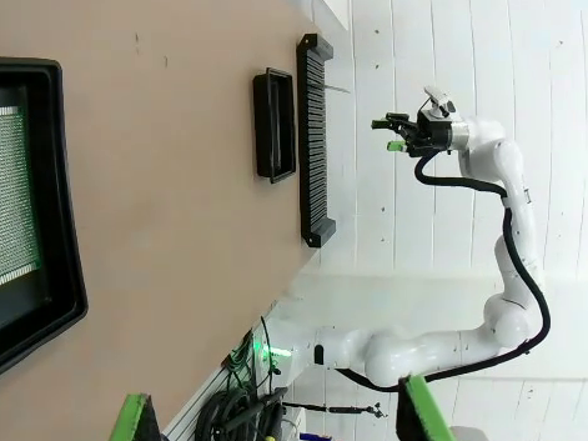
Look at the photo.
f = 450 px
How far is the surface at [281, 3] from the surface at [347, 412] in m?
2.09 meters
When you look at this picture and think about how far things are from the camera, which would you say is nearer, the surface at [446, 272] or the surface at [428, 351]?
the surface at [428, 351]
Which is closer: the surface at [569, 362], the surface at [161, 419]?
the surface at [161, 419]
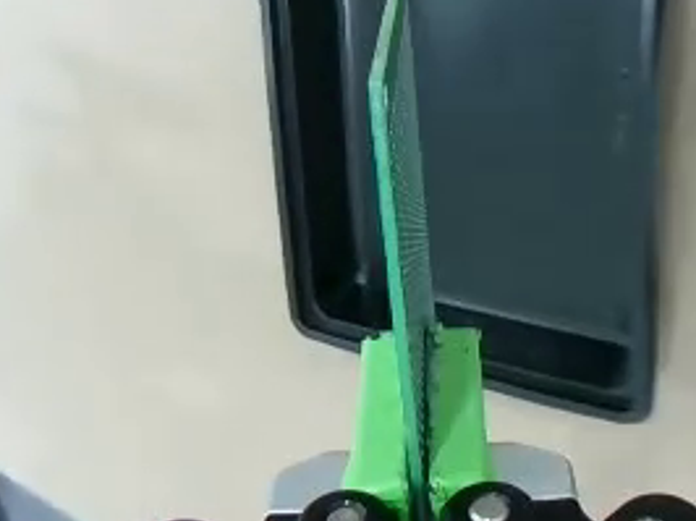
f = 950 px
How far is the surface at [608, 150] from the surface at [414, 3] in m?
0.08 meters
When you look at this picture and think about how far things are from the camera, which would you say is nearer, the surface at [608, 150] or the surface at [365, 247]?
the surface at [608, 150]
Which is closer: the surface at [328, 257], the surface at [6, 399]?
the surface at [328, 257]
